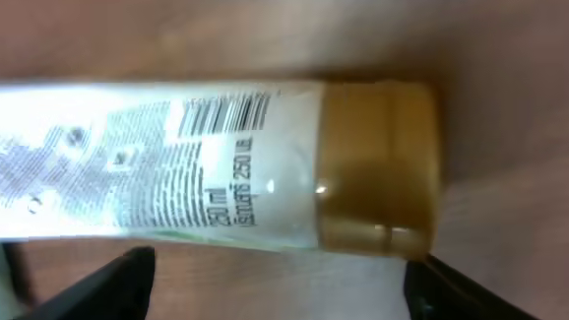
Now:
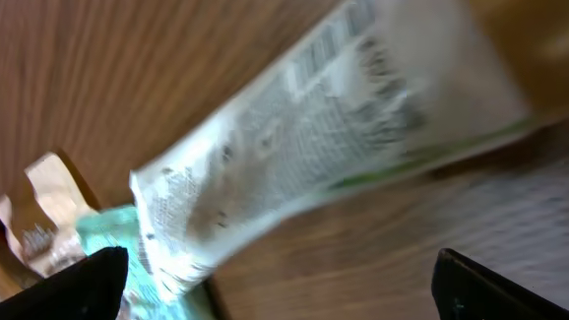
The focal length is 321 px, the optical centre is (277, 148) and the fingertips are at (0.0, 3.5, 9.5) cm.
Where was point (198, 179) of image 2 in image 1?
[26, 141]
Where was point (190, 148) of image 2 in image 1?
[34, 98]
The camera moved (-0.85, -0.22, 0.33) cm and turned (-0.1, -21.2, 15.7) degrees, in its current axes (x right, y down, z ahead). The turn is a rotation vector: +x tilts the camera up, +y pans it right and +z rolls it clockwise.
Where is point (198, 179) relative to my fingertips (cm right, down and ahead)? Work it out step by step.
Same point in image 1: (26, 141)
Lens distortion: too large to triangulate
Depth: about 13.9 cm
Right of the camera = (x - centre x) * depth / focal length = (198 - 277) * 13.9 / 321 = -3.4 cm
Down from the camera = (y - centre y) * depth / focal length = (179 - 148) * 13.9 / 321 = 1.3 cm
Offset = (right, down, depth) - fingertips = (-3.4, 1.3, 13.9) - (0.0, 3.5, 9.5) = (-3.4, -2.2, 4.4) cm
Between the fingers? no
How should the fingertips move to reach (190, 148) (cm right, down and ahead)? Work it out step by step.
Same point in image 1: (34, 98)
Lens distortion: small, but the shift is too small to rely on once the turn is undone
Depth: about 14.2 cm
Right of the camera = (x - centre x) * depth / focal length = (190 - 277) * 14.2 / 321 = -3.8 cm
Down from the camera = (y - centre y) * depth / focal length = (148 - 148) * 14.2 / 321 = 0.0 cm
Offset = (right, down, depth) - fingertips = (-3.8, 0.0, 14.2) - (0.0, 3.5, 9.5) = (-3.8, -3.5, 4.7) cm
Between the fingers? no
